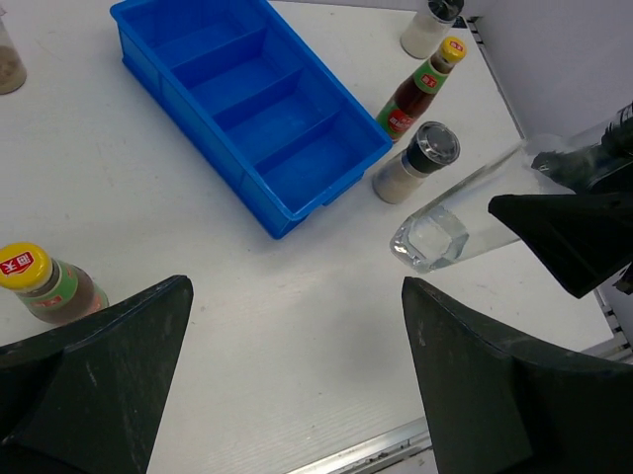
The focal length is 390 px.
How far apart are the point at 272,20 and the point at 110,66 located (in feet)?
0.77

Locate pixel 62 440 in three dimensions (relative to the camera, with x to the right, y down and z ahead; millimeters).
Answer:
(-49, 40, 76)

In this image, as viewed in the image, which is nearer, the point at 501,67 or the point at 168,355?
the point at 168,355

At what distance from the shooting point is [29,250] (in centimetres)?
26.1

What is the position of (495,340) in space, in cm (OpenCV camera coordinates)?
(4.0, 2.2, 8.4)

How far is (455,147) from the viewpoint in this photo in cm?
49.7

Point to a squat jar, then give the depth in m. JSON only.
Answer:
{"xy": [417, 163], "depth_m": 0.504}

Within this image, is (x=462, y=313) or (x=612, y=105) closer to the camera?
(x=462, y=313)

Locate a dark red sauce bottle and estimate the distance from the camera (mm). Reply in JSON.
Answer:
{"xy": [413, 97], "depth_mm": 535}

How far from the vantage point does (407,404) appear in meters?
0.50

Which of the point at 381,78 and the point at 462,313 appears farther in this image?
the point at 381,78

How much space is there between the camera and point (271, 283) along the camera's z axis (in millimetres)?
502

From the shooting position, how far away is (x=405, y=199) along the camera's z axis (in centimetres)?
61.2

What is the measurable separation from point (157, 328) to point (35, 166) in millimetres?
457

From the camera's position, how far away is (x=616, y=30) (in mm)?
638

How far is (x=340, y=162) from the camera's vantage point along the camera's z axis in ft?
1.94

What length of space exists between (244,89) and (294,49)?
0.306 feet

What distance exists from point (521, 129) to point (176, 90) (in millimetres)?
665

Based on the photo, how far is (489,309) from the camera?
59.1cm
